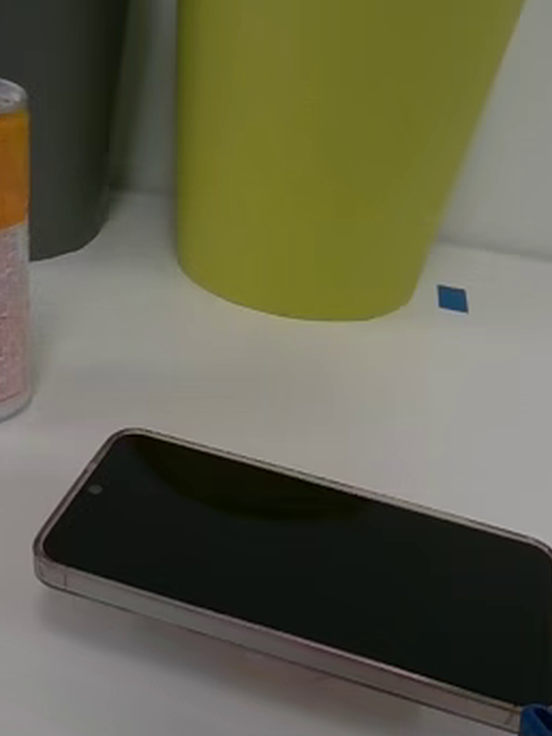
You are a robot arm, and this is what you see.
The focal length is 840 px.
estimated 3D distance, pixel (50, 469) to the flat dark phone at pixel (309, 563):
13.4 cm
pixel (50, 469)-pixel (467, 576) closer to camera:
pixel (467, 576)
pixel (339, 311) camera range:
50.8 cm
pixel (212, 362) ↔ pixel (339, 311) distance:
10.0 cm
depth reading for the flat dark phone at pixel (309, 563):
26.0 cm
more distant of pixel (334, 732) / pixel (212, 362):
pixel (212, 362)
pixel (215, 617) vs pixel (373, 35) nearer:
pixel (215, 617)
